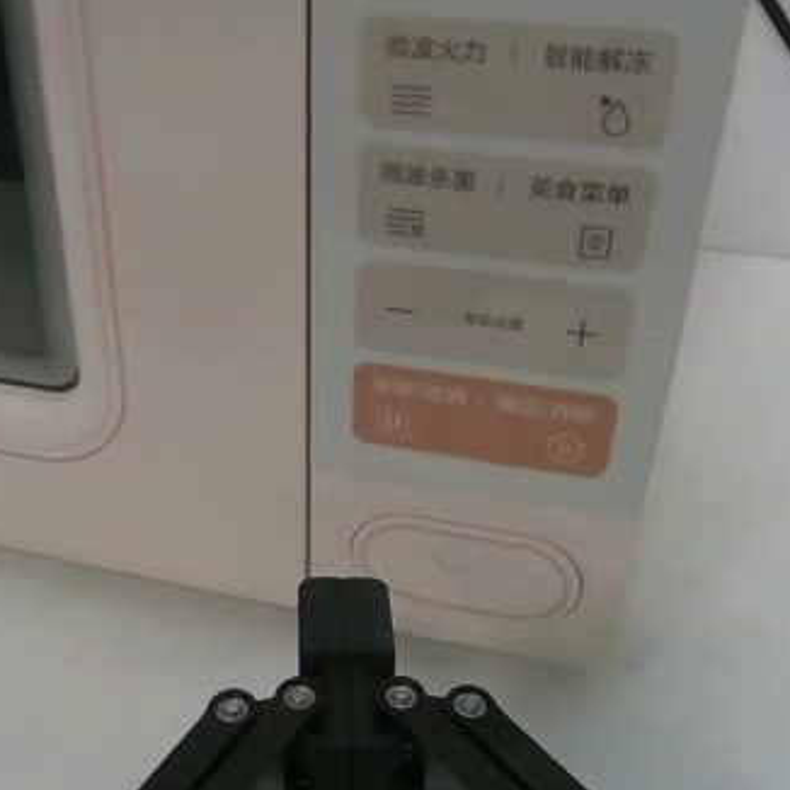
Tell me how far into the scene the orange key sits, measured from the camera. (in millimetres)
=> 214 millimeters.
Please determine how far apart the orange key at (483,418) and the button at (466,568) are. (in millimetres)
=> 47 millimeters.
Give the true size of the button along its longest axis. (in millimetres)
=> 57 millimeters.
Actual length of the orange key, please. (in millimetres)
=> 58 millimeters.
